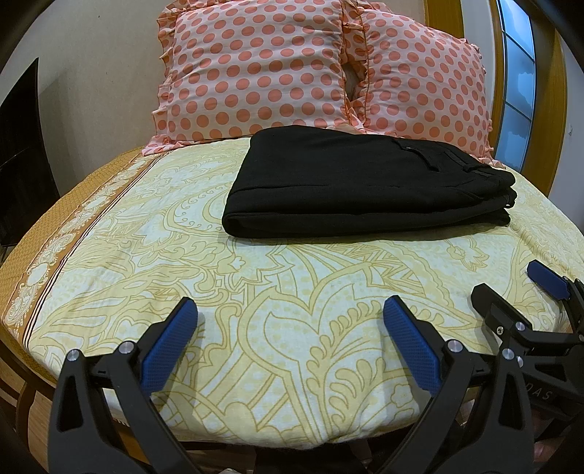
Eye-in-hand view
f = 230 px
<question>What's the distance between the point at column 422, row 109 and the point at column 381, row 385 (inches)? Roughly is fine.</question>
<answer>20 inches</answer>
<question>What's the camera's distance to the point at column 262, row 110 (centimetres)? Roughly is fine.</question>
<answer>39 centimetres</answer>
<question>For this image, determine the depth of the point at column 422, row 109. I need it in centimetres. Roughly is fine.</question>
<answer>37 centimetres</answer>
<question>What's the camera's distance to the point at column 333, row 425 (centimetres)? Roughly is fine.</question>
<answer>7 centimetres</answer>
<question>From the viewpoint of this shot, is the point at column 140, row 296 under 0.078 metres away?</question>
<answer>no</answer>
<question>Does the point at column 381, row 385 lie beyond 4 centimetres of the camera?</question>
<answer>yes</answer>
